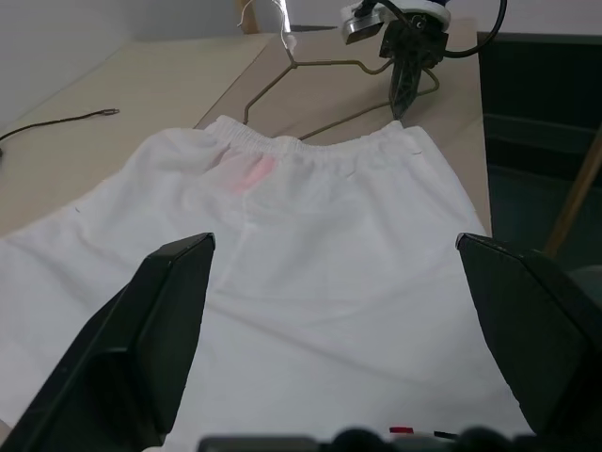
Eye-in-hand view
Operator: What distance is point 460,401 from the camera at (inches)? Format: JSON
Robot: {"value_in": 8.6}
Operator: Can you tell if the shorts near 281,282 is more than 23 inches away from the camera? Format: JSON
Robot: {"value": false}
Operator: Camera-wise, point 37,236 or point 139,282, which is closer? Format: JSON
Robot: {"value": "point 139,282"}
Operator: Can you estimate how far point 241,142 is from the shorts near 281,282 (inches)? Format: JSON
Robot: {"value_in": 8.0}
